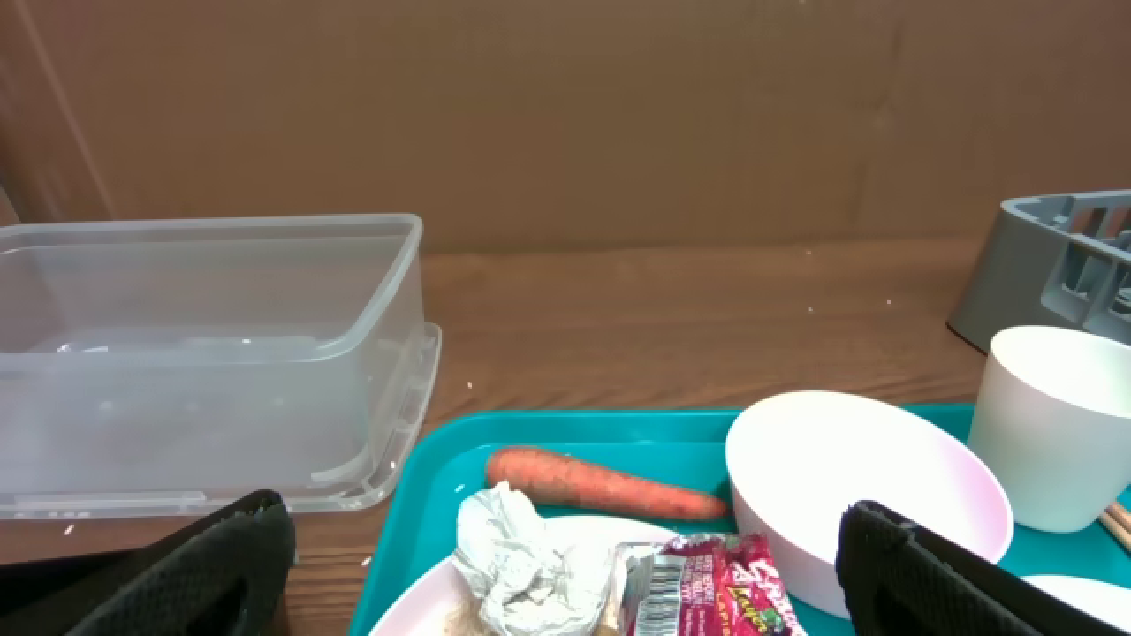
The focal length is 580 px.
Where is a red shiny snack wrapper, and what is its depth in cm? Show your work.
Pixel: (704, 590)
Opposite edges: (626, 585), (783, 585)
Size in the image = 783 − 626 = 157 px
Physical size ≈ 6.1 cm
Depth = focal length × physical size / size in the image = 580 × 6.1 / 157 = 22.5 cm
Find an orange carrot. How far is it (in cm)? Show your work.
Pixel: (559, 479)
Opposite edges: (488, 462), (698, 519)
Size in the image = √((698 − 488)² + (519 − 462)²) = 218 px
Physical size ≈ 11.2 cm
Depth = focal length × physical size / size in the image = 580 × 11.2 / 218 = 29.8 cm
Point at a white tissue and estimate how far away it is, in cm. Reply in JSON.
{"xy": [536, 580], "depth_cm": 22.6}
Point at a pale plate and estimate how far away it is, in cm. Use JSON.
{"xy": [430, 599], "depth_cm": 24.9}
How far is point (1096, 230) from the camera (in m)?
0.446
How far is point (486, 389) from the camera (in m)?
0.406
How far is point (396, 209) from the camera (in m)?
0.593
